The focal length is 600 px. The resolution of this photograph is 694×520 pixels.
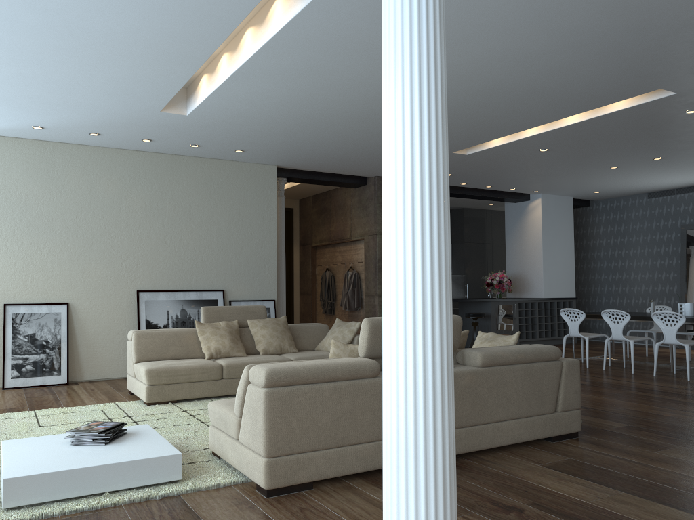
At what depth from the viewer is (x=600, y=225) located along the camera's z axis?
12.8m

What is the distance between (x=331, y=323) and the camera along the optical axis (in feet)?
37.2

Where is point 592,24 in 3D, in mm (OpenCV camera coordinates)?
(1739, -1676, 4266)

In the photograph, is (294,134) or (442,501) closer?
(442,501)

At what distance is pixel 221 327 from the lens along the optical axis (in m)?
6.72

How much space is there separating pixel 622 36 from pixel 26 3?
417 cm

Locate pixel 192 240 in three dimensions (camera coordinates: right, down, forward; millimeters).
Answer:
(-2130, -276, 8305)

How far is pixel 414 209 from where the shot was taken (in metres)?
1.44

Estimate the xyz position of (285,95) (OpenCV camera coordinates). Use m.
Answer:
(-0.59, -1.58, 5.79)

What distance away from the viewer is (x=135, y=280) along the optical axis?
7.89m

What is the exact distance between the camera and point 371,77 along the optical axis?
5307mm

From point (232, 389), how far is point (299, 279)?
6.18 m

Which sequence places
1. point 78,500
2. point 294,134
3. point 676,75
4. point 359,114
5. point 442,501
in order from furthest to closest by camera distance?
point 294,134 > point 359,114 > point 676,75 > point 78,500 > point 442,501

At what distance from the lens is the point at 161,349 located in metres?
6.40

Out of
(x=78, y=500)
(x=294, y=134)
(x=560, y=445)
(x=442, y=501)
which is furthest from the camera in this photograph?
(x=294, y=134)

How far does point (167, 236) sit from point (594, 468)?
20.2 ft

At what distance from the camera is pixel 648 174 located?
994cm

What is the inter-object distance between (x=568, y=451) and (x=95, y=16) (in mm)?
4401

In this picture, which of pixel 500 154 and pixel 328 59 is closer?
pixel 328 59

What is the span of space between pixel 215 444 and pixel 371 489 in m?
1.15

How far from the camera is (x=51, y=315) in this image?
24.1ft

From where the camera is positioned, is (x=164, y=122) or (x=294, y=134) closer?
(x=164, y=122)

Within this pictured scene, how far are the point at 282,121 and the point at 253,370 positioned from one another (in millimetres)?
3911
